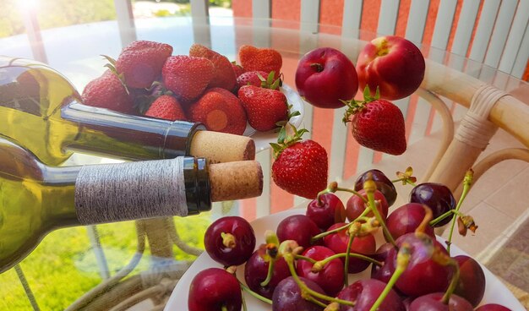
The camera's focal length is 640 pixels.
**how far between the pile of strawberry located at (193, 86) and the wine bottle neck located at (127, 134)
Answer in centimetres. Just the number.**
7.0

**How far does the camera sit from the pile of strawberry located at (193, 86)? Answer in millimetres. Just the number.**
422

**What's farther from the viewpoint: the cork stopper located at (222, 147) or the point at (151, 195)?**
cork stopper located at (222, 147)

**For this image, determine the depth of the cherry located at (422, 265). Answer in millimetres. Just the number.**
287

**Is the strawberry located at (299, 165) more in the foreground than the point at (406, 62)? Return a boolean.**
True

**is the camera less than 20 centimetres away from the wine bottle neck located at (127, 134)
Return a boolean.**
False

